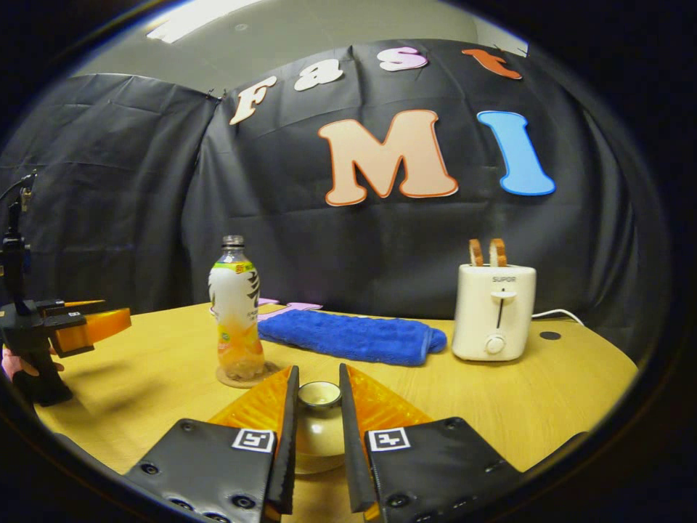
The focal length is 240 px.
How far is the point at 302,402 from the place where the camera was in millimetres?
105

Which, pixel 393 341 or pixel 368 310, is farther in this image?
pixel 368 310

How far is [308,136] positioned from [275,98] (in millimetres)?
408

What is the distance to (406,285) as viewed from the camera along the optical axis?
26.52 inches

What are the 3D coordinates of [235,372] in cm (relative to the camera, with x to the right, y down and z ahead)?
(-14.9, 17.2, 25.5)

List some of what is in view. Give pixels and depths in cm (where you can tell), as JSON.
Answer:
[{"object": "round coaster", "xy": [229, 379], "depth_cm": 25.9}, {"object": "water bottle", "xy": [236, 312]}, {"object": "white toaster", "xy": [494, 311], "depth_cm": 30.5}, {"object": "folded blue towel", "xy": [358, 335], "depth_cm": 42.2}, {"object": "teacup lid", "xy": [319, 394], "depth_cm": 11.4}]

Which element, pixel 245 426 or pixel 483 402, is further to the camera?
pixel 483 402

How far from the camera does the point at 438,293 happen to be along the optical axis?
63.7 cm

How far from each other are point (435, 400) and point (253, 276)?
0.971ft

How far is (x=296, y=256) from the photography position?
0.812 m

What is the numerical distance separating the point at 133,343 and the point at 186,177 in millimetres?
991

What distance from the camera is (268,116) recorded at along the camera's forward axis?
0.823 m

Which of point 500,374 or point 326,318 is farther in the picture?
point 326,318

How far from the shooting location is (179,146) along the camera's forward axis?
2.745ft

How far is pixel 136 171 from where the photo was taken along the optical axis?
64.6 cm

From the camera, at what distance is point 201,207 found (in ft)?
3.030

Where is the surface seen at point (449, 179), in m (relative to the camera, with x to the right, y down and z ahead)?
(0.292, -0.261, 0.580)

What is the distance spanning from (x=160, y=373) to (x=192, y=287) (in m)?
0.829
